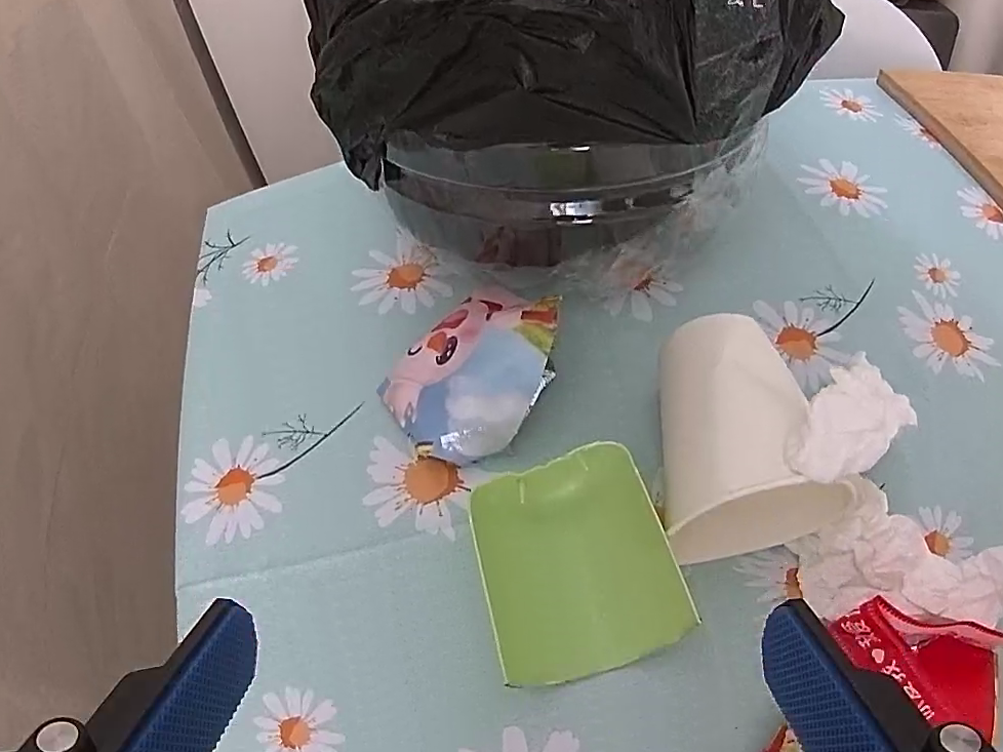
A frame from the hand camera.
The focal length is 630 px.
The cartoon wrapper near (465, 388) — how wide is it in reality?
8.1 centimetres.

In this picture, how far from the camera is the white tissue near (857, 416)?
20.7 centimetres.

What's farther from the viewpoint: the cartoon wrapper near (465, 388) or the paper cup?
The cartoon wrapper.

